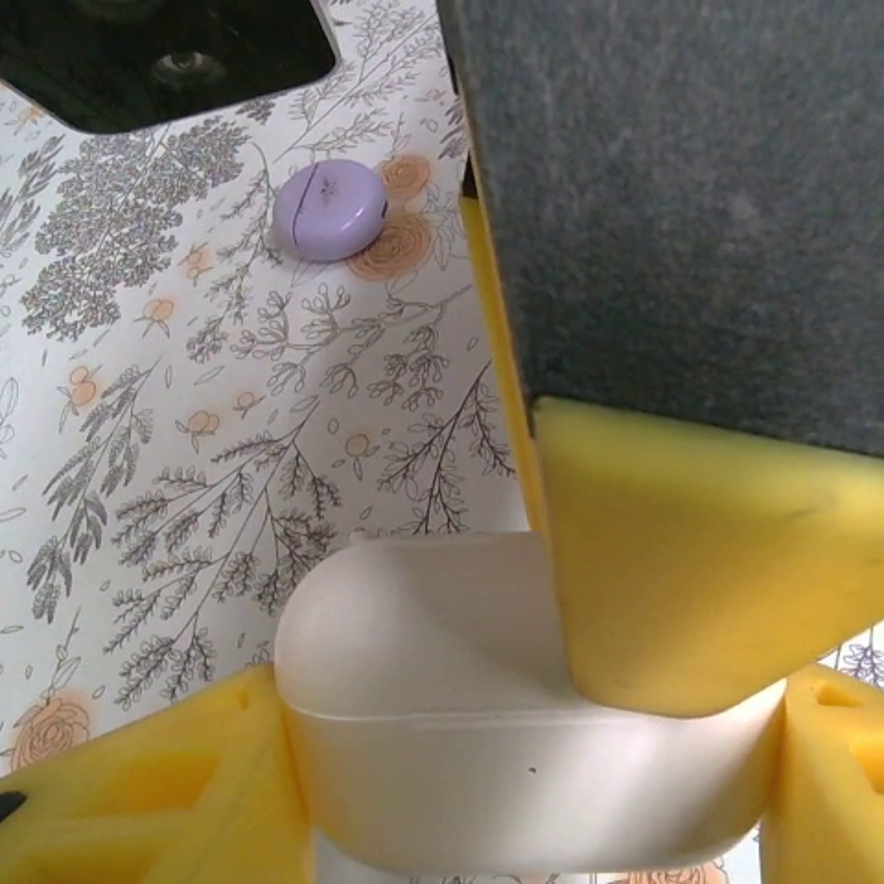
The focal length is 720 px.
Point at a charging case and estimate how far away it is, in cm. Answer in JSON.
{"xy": [477, 737], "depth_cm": 7.4}
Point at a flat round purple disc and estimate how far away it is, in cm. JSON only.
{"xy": [330, 207], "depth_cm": 29.7}
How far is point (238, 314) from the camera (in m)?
0.31
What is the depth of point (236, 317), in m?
0.30
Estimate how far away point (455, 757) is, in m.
0.07
